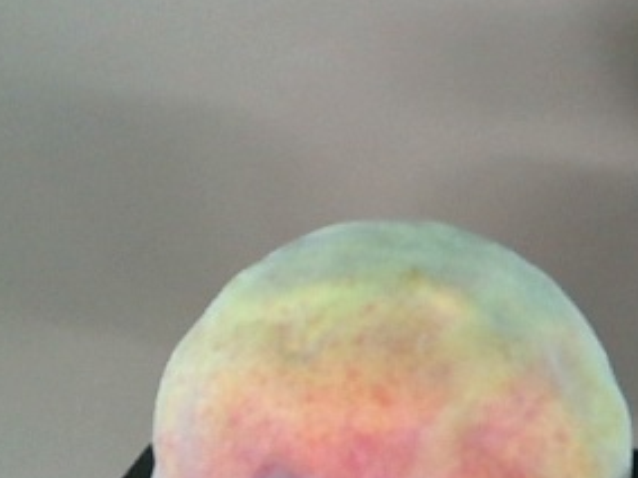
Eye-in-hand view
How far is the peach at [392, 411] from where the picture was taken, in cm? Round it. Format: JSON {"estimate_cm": 11}
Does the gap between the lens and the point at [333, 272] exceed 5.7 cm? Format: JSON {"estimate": true}
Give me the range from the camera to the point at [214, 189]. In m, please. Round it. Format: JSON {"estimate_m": 0.28}
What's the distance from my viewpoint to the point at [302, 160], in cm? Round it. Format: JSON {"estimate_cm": 27}
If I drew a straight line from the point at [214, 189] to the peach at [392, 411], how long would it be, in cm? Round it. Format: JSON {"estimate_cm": 18}
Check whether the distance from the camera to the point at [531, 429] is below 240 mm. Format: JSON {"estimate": true}
